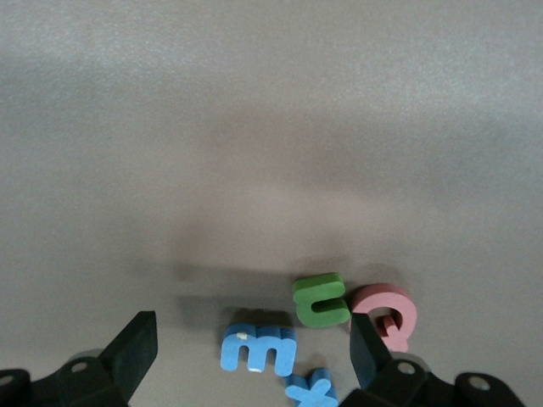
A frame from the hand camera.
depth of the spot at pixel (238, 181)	142 mm.
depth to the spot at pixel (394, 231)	149 mm.
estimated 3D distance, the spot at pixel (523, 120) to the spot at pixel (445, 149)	32 mm.
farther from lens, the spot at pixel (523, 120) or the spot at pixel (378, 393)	The spot at pixel (523, 120).
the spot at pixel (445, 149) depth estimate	137 mm.
